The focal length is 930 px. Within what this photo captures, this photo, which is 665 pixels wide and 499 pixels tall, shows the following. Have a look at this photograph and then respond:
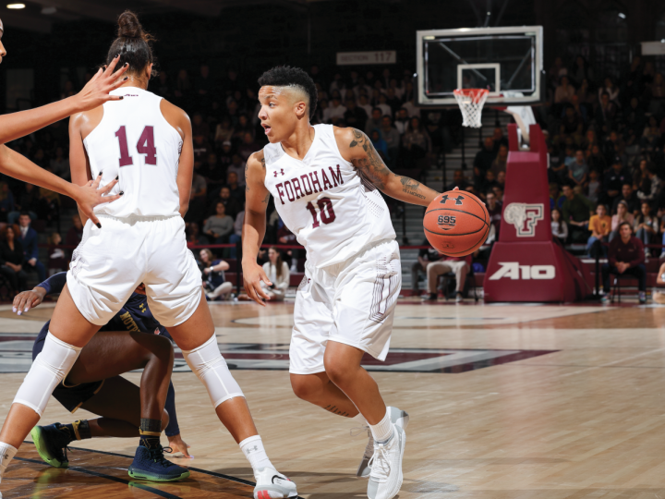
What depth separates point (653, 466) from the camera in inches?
170

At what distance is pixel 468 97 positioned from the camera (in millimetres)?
14837

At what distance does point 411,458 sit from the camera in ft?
15.2

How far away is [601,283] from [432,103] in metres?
5.29

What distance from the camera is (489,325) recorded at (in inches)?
473

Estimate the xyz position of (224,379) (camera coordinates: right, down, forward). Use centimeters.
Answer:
(-45, 55, 394)

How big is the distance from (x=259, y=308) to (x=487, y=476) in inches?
473

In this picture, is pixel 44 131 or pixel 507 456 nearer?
pixel 507 456

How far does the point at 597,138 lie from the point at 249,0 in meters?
10.5

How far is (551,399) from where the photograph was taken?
6.32 metres

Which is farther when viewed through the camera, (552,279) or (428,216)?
(552,279)

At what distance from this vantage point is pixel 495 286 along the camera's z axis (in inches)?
632

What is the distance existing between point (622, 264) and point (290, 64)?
12.3 metres

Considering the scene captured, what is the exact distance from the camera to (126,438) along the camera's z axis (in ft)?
17.0

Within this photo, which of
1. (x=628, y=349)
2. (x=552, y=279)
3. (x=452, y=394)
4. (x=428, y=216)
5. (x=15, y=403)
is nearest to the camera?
(x=15, y=403)

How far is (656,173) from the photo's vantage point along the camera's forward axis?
18.5 m

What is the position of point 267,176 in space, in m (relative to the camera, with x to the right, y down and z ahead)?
(-0.30, -0.33, 4.26)

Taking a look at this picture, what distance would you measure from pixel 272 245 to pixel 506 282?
504cm

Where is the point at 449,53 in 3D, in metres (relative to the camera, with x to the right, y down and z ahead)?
(1.91, -3.22, 15.34)

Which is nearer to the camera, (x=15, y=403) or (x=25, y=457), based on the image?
(x=15, y=403)

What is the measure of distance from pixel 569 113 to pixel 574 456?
17.2 m

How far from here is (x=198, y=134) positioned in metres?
23.8

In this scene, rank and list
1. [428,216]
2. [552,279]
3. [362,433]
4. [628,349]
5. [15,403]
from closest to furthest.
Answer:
[15,403]
[428,216]
[362,433]
[628,349]
[552,279]
